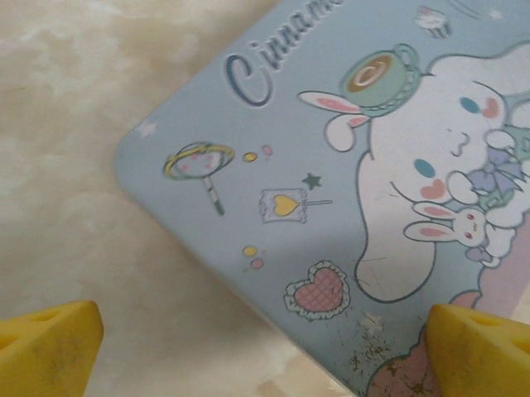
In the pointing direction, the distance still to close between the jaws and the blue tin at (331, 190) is 26 mm.
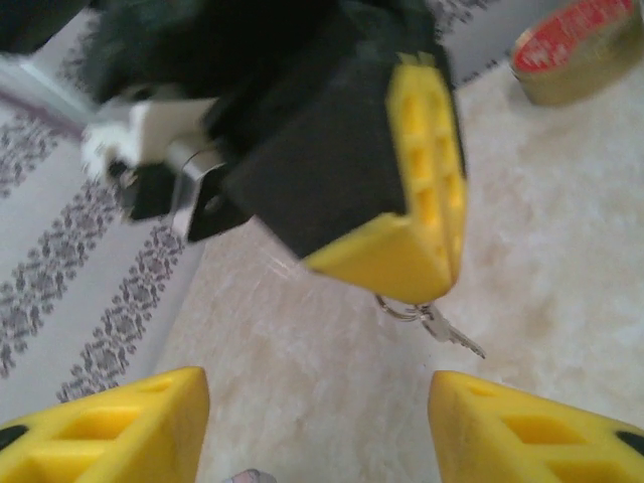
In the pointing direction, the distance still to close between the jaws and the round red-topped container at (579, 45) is 297 mm.
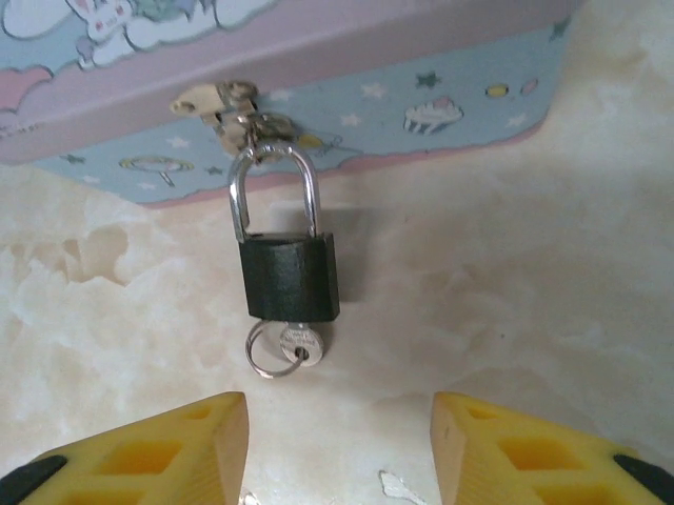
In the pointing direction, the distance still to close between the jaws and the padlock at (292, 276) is 37 mm.
